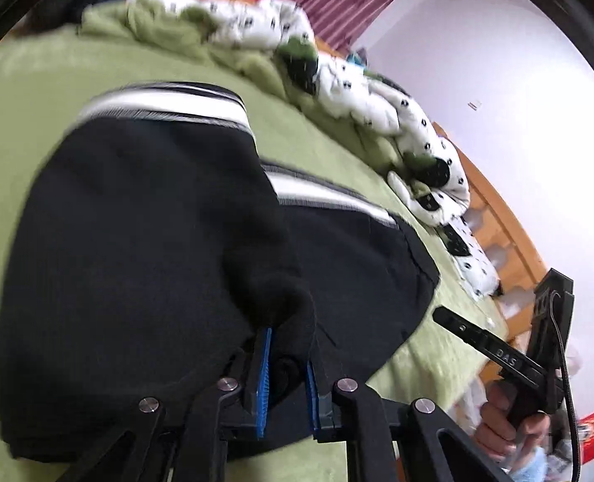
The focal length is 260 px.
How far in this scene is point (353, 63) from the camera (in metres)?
0.858

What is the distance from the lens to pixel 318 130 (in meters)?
0.699

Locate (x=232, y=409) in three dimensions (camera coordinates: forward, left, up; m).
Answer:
(0.060, 0.018, -0.048)

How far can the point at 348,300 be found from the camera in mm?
241

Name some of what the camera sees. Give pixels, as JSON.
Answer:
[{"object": "black pants", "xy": [131, 248]}]

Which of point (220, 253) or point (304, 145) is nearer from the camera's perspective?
point (220, 253)

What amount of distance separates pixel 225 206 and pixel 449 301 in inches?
21.63

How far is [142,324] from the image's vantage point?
11.2cm

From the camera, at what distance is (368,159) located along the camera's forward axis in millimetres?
807

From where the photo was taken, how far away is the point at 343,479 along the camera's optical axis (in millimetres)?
123

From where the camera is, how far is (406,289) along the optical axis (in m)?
0.314

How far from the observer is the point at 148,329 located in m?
0.113

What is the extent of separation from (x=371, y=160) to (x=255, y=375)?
0.842 m

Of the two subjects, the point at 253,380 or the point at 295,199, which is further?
the point at 295,199

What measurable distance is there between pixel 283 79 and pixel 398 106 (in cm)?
36.0

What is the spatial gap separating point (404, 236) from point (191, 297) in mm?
336

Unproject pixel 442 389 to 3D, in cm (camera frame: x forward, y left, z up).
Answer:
(28.2, -21.7, -20.7)

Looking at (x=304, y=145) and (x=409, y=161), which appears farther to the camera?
(x=409, y=161)
